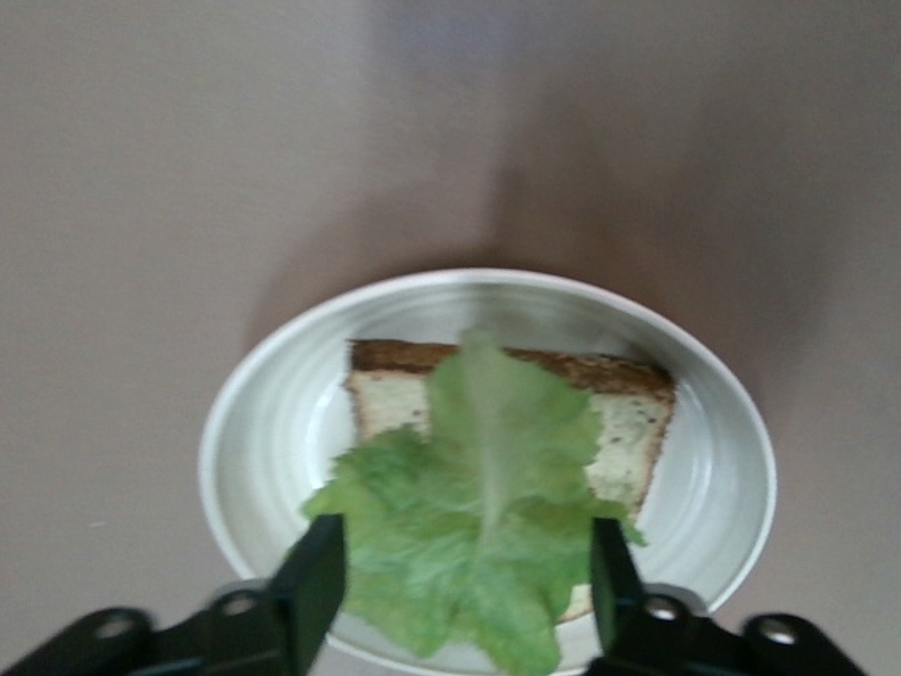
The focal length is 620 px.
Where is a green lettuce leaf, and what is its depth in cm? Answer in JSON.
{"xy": [467, 517], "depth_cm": 15.2}
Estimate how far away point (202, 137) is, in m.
0.178
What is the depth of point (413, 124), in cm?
17.5
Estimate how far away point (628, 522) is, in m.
0.175
